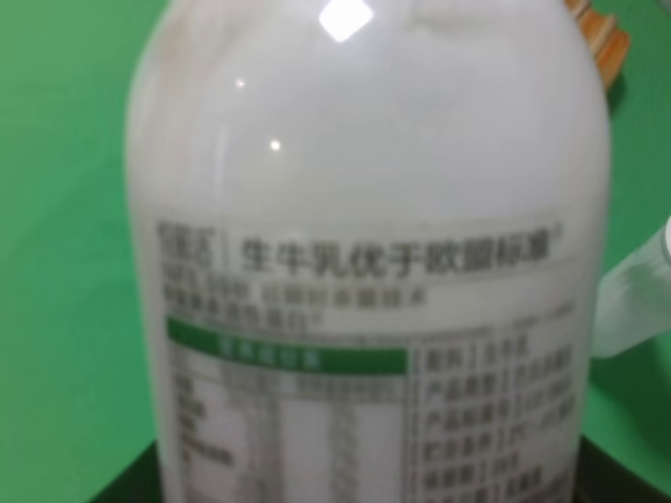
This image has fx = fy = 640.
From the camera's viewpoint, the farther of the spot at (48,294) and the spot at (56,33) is the spot at (56,33).
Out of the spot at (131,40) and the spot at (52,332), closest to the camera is the spot at (52,332).
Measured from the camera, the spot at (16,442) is 319 mm away.
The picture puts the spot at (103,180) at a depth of 375 mm.
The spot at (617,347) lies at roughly 321 mm from the camera.
